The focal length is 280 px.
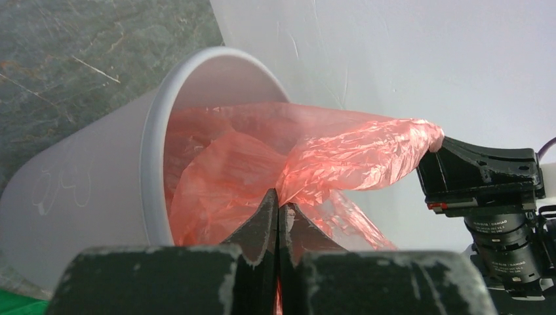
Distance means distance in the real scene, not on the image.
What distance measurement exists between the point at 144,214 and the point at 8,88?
1.006 feet

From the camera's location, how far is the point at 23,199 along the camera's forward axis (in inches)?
10.06

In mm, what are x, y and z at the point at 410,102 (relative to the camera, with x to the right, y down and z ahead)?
(298, -130, 656)

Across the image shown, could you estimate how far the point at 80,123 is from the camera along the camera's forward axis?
14.69 inches

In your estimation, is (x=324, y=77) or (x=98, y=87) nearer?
(x=98, y=87)

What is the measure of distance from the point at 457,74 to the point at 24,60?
73.6cm

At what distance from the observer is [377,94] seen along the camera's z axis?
2.214 feet

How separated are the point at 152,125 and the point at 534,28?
70.9 cm

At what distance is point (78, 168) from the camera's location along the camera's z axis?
20.9 centimetres

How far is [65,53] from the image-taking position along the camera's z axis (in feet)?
1.224

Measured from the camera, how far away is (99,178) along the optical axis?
0.616ft

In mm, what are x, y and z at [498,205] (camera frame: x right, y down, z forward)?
(212, 46, 275)

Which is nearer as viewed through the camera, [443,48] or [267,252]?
[267,252]

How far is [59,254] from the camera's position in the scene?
22.3 centimetres

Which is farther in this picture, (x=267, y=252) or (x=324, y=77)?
(x=324, y=77)

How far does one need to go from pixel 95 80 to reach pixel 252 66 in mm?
274

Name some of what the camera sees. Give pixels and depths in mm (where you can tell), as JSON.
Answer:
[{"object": "bin", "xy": [98, 170], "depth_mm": 191}, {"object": "bag", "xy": [341, 157]}]

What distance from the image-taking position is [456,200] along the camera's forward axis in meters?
0.297
